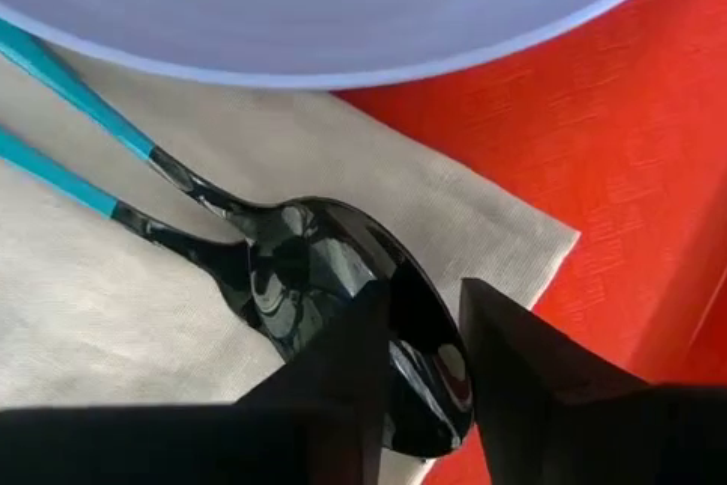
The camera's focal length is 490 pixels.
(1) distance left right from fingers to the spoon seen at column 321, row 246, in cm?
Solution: 2.3 cm left
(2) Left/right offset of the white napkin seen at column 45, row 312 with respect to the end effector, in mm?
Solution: 94 mm left
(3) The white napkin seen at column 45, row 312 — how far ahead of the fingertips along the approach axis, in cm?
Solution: 1.1 cm
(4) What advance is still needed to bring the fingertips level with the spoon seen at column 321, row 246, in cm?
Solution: 0.8 cm
